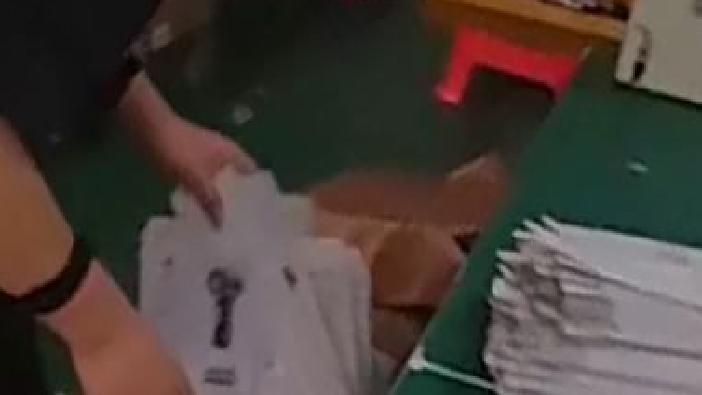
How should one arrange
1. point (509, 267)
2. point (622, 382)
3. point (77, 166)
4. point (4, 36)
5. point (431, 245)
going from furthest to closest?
point (431, 245) → point (77, 166) → point (4, 36) → point (509, 267) → point (622, 382)

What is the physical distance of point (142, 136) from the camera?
146.2 cm

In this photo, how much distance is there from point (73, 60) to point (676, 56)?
0.66m

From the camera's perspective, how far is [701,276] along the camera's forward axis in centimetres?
106.3

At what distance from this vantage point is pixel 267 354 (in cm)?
150.3

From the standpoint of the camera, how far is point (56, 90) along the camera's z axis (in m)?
1.35

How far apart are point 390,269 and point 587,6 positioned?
0.59 metres

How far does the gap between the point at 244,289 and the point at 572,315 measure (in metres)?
0.60

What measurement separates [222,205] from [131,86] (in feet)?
0.60

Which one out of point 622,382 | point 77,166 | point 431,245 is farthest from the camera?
point 431,245

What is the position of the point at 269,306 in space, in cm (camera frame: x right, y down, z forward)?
(-9.1, 12.0, 149.6)

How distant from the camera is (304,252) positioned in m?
1.50

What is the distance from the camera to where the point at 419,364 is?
3.389 ft

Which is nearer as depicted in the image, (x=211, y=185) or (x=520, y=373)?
(x=520, y=373)

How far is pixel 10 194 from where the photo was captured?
100.9cm

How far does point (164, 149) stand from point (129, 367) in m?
0.36

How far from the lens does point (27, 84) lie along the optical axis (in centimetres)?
132.1

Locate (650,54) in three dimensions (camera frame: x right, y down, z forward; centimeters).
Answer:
(33.5, -16.0, 151.9)

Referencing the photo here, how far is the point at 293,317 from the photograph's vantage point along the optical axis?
150.2cm

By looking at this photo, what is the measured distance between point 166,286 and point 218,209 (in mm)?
103

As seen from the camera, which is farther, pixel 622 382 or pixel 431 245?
pixel 431 245

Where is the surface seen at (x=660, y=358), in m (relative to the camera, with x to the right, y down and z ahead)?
(0.217, 0.113, 0.962)

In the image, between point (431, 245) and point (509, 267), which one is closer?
point (509, 267)
